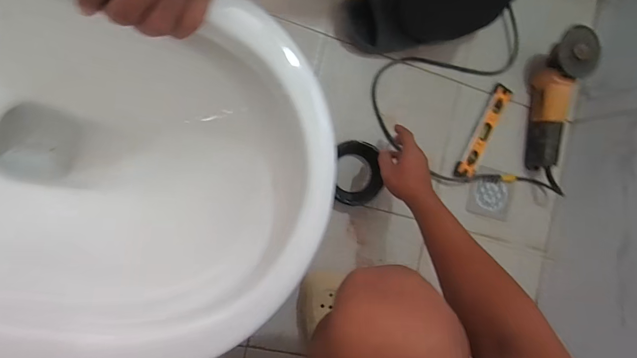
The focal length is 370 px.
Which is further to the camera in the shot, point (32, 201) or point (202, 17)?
point (32, 201)

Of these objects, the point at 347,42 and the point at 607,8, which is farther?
the point at 607,8

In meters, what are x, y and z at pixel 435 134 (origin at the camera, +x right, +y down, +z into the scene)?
(0.236, -0.090, 0.751)

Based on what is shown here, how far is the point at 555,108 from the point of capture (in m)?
0.735

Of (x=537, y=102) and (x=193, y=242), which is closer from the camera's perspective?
(x=193, y=242)

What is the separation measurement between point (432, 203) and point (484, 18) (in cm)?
34.6

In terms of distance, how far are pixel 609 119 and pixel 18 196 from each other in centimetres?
99.1

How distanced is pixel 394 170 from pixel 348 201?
127mm

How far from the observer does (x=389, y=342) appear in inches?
11.10

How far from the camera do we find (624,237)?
0.651 m

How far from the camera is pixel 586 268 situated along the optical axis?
70.9 centimetres

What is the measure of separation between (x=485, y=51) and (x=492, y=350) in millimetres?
587

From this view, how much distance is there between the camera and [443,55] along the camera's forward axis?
0.760 metres

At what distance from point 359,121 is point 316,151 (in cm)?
42.7

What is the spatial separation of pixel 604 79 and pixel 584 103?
0.195ft

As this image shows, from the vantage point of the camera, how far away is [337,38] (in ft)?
2.279

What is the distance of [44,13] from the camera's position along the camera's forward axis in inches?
14.41

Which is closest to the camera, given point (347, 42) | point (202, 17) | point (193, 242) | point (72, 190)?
point (202, 17)

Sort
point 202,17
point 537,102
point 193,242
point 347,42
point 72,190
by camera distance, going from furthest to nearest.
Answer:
point 537,102
point 347,42
point 72,190
point 193,242
point 202,17

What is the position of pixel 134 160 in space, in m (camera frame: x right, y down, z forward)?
(-0.228, -0.023, 0.461)

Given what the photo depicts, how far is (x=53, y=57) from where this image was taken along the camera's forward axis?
1.298ft

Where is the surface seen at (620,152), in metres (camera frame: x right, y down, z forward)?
(0.572, -0.051, 0.702)

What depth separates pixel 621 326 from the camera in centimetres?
61.9
